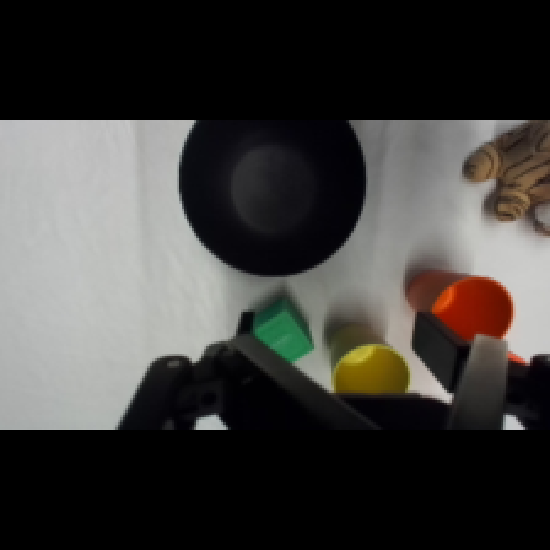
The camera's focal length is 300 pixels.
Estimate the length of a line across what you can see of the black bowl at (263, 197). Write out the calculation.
Real size: about 17.3 cm
Opposite edges: (182, 198), (364, 198)
Size in pixels = 364 - 182 = 182 px
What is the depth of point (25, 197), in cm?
34.2
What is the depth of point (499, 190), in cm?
31.9
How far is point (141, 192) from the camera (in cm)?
33.9
